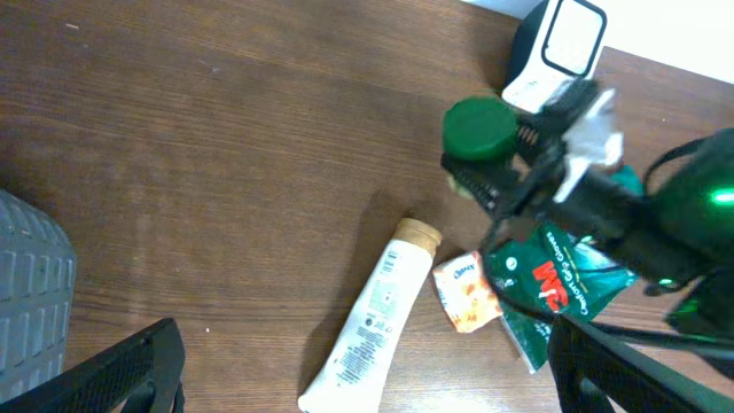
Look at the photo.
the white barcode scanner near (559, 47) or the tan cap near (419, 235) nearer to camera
It's the tan cap.

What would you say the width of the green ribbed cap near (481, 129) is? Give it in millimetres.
66 mm, roughly.

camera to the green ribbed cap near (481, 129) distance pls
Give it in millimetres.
334 mm or so.

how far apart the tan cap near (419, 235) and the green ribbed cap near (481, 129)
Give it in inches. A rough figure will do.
I'd say 5 in.

